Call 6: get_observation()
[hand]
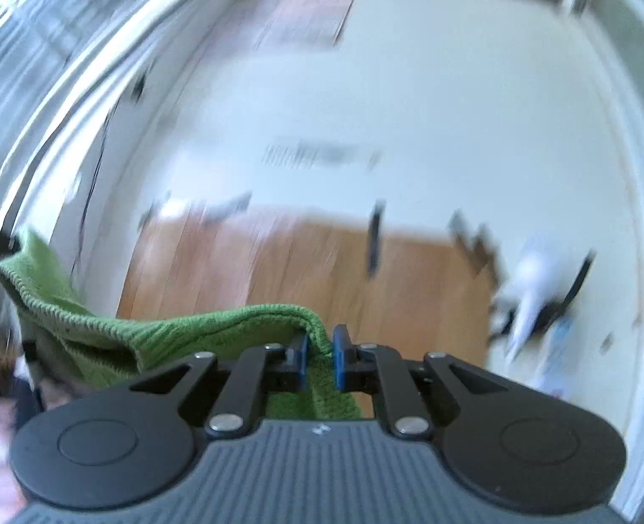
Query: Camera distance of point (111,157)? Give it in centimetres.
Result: 70.5cm
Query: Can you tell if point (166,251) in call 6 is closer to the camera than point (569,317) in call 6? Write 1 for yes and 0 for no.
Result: 0
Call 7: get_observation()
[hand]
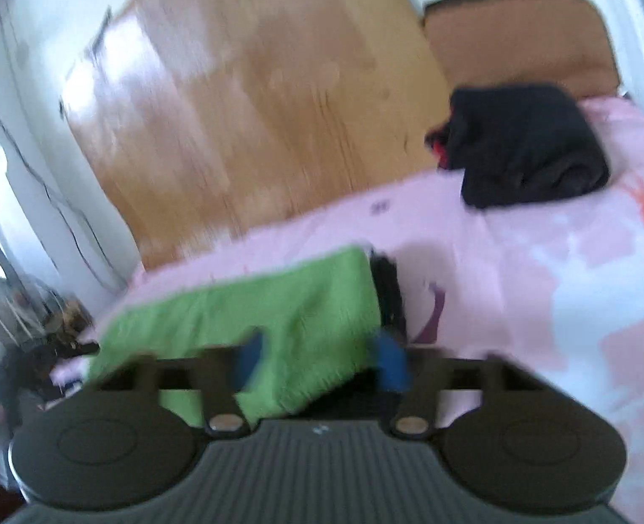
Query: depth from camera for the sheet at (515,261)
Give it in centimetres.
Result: 21.2cm
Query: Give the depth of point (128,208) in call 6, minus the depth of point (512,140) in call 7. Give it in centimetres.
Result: 40.8cm
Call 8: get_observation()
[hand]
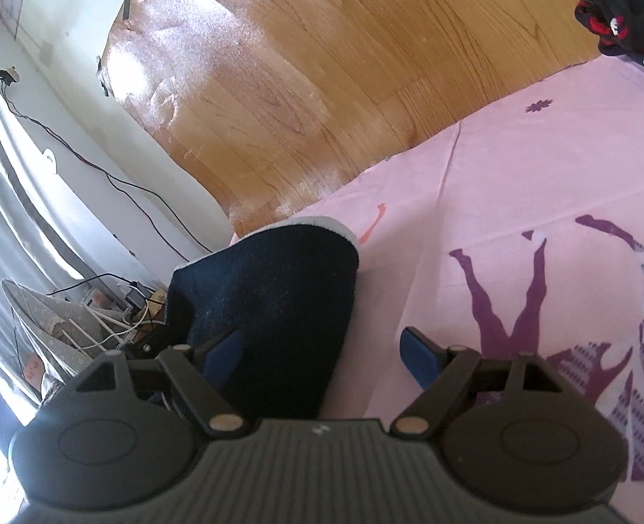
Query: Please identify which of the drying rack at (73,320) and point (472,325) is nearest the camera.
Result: Point (472,325)
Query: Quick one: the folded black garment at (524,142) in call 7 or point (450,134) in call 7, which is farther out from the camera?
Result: Point (450,134) in call 7
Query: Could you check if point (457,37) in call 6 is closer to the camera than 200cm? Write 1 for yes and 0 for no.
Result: 1
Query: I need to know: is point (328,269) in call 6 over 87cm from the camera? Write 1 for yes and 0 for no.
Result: 0
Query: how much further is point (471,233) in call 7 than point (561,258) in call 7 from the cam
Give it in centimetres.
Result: 8.6cm
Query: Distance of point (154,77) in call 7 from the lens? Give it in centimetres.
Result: 44.2cm
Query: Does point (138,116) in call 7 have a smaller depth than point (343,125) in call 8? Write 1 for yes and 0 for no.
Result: 0
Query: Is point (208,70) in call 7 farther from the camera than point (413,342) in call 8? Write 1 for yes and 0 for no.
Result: 1
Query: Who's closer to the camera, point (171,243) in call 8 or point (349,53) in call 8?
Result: Point (349,53) in call 8
